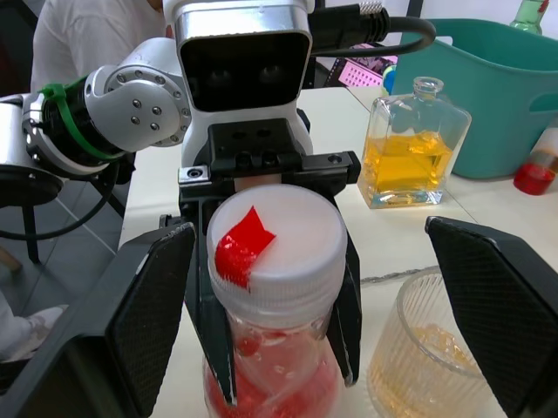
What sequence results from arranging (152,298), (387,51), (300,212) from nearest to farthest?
1. (152,298)
2. (300,212)
3. (387,51)

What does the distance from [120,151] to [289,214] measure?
20.2 cm

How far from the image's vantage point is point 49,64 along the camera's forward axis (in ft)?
2.851

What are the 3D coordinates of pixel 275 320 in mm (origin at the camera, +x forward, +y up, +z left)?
(88, -29, 1)

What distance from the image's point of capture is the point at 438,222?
98mm

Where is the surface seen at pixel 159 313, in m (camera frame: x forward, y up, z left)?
(0.072, -0.023, 0.025)

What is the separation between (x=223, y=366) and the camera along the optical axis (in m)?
0.107

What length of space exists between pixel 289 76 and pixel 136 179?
360 mm

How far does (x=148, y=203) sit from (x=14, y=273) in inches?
47.91

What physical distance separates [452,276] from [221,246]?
61mm

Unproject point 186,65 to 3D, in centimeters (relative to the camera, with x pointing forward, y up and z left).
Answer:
(10.6, 4.3, 2.8)

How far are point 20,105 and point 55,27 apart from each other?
2.452 ft

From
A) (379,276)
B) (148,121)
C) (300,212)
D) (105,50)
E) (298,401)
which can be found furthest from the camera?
(105,50)

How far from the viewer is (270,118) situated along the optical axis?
0.455 ft

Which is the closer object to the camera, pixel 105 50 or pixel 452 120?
pixel 452 120

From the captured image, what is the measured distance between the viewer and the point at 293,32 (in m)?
0.099

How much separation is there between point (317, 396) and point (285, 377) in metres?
0.022

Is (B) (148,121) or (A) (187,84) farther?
(B) (148,121)

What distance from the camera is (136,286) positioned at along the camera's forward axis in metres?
0.063

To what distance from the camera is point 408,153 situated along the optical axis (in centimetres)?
37.7

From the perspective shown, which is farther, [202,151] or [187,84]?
[202,151]

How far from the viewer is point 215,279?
90 millimetres

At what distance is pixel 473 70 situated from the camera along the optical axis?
0.396 metres
